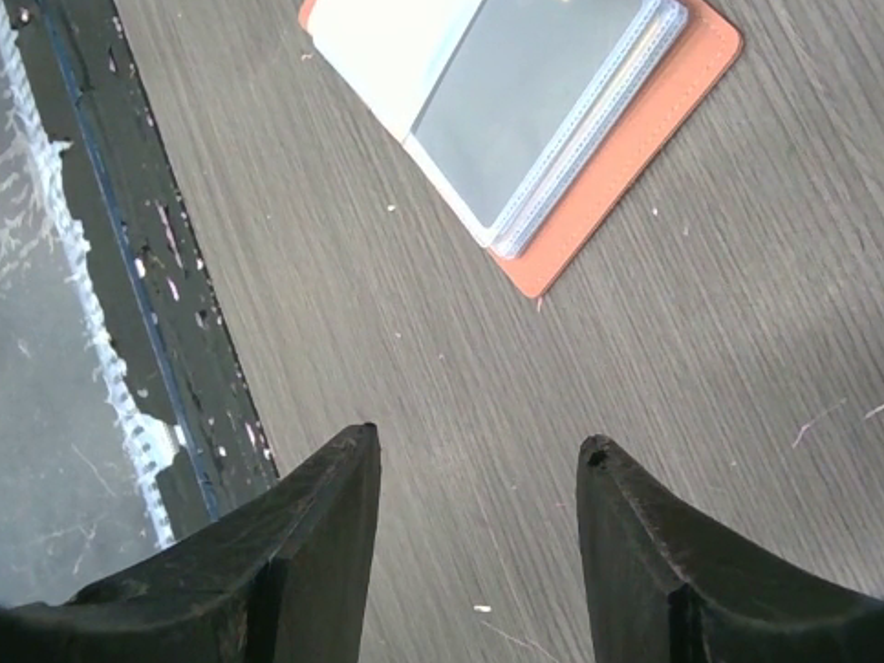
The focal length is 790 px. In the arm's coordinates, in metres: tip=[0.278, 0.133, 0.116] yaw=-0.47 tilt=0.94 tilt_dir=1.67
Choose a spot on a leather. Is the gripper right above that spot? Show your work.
Leather: pixel (707, 48)
Spot straight below the gripper: (696, 378)
Offset right in the picture: about 0.002 m
Offset up in the picture: about 0.094 m
Picture right, in the arm's axes = (cos(yaw), sin(yaw)) = (cos(-0.47), sin(-0.47)) = (0.892, -0.453)
Picture up, in the arm's axes = (-sin(yaw), cos(yaw)) = (0.453, 0.892)
Move = offset right * picture right + offset up * picture up = 0.002 * (0.892, -0.453) + 0.094 * (0.453, 0.892) = (0.044, 0.083) m
Goal = tip + move = (0.278, 0.133) + (0.044, 0.083) = (0.322, 0.216) m
Distance to move = sqrt(0.044^2 + 0.083^2) = 0.094 m
Lined up (within 0.02 m)? 0.094 >= 0.02, so no
